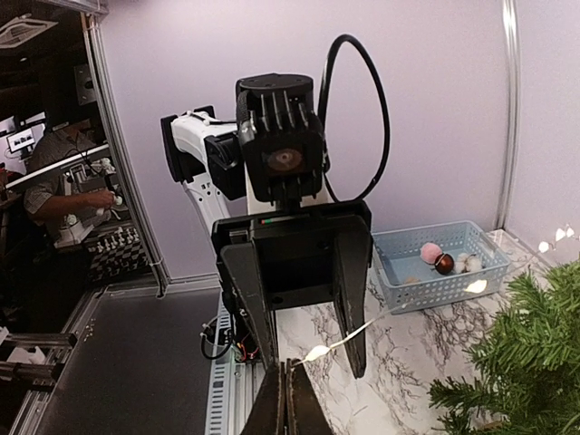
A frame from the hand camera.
viewer distance to point (x=376, y=370) (m)	0.484
measured depth of point (x=241, y=240) (m)	0.193
measured distance point (x=199, y=83) to point (x=179, y=248) (m)	0.417
greater camera distance (point (x=179, y=248), point (x=248, y=346))	point (x=179, y=248)
point (x=199, y=83) depth (from camera) (m)	0.624
estimated depth of point (x=29, y=328) (m)	1.532
point (x=355, y=415) to point (x=248, y=346) dist (m)	0.241
